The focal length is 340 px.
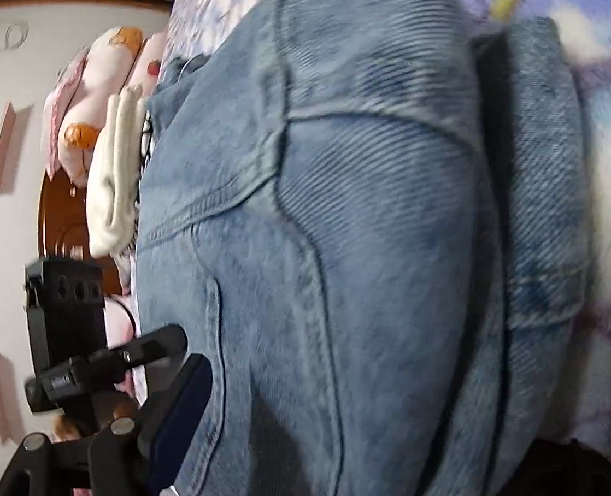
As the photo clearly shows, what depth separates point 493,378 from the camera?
0.166 feet

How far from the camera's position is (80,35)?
134.6 centimetres

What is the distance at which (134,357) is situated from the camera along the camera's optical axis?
144 mm

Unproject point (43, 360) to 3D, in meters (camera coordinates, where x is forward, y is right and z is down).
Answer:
(0.155, -0.168, 0.068)

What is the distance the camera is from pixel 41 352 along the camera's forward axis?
15.6 centimetres

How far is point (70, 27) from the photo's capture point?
1.311 metres

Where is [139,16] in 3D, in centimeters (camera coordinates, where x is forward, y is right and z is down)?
(154.8, -104.5, -148.3)

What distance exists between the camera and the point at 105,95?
1.774ft

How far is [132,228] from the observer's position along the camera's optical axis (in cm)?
35.8

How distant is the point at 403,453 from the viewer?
0.052 meters

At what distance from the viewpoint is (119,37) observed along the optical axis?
56.3cm

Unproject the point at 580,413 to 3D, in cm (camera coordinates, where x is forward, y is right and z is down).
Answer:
(4.3, 5.5, 3.2)
